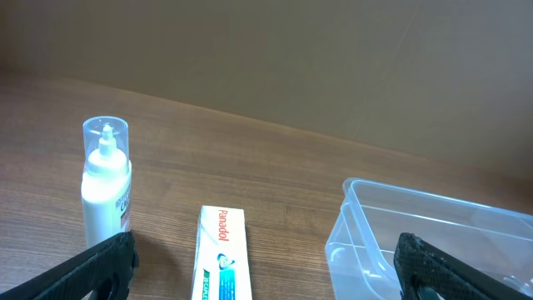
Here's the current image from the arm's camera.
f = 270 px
For the fingers to point straight at the white Panadol box at <222, 254>, how much horizontal and vertical travel is needed?
1. left 4.2 cm, up 13.1 cm
2. right 4.2 cm, down 13.1 cm
3. left 4.2 cm, down 13.1 cm
4. right 4.2 cm, up 13.1 cm
Answer:
3
How far are you from the small spray bottle at <106, 184>? Measure from the fingertips.
1. 9.4 cm
2. 15.7 cm
Answer:
2
how much further forward from the jaw tips to the white Panadol box at <222, 254>
1. 11.8 cm
2. 18.0 cm
Answer:
1
